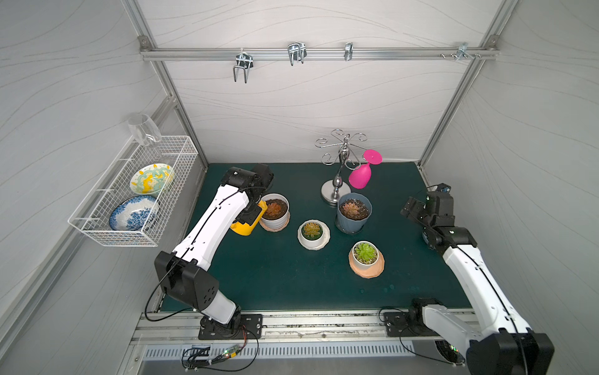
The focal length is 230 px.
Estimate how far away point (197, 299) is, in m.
0.427
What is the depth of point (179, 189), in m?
0.705
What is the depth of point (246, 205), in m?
0.541
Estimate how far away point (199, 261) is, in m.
0.427
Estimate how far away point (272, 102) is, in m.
0.987
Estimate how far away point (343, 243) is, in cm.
94.4
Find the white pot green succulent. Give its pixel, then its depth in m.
(365, 254), 0.805 m
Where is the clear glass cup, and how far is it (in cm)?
(140, 124), 64.3 cm
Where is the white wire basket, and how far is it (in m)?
(131, 205), 0.634 m
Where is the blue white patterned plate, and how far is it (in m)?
(134, 213), 0.644 m
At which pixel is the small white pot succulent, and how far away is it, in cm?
(314, 235), 89.6 cm
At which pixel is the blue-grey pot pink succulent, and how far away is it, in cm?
(354, 209), 93.1 cm
